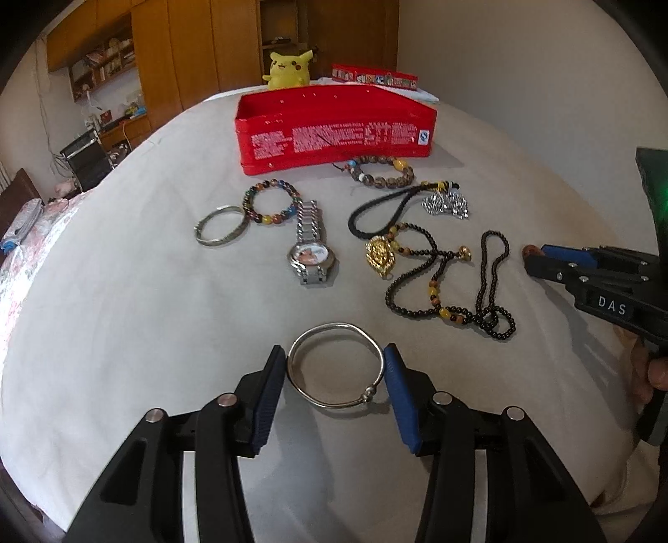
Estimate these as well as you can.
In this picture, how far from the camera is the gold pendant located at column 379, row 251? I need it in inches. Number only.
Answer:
6.9
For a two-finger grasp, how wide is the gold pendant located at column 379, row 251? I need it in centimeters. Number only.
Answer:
2.5
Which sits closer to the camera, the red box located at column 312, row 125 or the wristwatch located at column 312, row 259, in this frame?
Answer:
wristwatch
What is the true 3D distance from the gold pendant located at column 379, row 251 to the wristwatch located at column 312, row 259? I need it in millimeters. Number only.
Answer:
47
